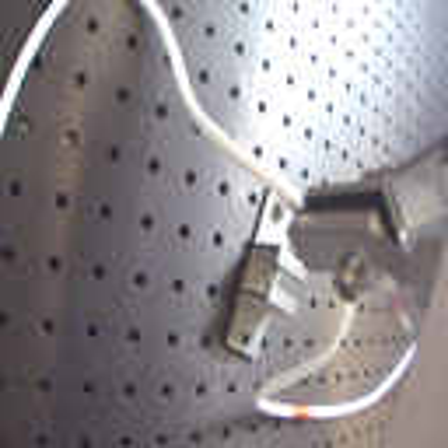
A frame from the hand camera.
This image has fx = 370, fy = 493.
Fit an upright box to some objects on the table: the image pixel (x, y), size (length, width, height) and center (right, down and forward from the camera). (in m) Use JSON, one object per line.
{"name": "gray metal bracket", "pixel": [271, 257], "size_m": [0.084, 0.030, 0.029], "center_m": [0.031, 0.027, 0.242]}

